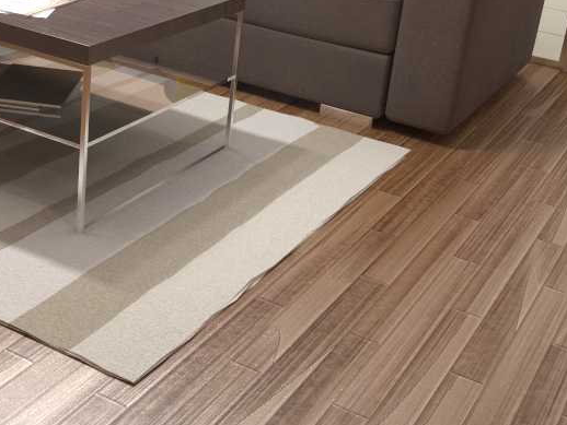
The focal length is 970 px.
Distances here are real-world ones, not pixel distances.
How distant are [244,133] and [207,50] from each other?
22.6 inches

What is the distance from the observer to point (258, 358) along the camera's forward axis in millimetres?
2292

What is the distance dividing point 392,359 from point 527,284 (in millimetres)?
614

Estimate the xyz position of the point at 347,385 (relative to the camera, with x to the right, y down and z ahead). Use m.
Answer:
(0.14, 0.39, 2.25)

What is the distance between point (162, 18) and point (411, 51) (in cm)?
113

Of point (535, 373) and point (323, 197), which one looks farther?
point (323, 197)

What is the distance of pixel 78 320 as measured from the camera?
2317 mm

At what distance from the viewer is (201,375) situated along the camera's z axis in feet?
7.23

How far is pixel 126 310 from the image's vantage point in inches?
93.7

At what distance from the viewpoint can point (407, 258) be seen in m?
2.84

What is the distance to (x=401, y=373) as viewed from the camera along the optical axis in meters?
2.32

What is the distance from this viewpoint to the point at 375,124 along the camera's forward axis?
3.81m

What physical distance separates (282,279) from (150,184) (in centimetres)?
65

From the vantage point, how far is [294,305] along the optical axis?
8.29ft

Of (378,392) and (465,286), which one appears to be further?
(465,286)

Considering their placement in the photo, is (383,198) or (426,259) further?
(383,198)

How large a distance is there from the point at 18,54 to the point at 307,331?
151 centimetres

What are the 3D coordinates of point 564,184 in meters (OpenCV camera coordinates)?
(0.97, -0.10, 3.49)

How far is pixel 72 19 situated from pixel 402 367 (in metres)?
1.29

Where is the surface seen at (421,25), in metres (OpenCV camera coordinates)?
(0.50, -0.67, 3.51)

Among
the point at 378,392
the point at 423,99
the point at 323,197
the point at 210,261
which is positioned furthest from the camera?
the point at 423,99

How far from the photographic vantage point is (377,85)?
3664 mm

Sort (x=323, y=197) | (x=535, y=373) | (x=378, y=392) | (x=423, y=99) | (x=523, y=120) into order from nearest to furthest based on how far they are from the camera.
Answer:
(x=378, y=392), (x=535, y=373), (x=323, y=197), (x=423, y=99), (x=523, y=120)
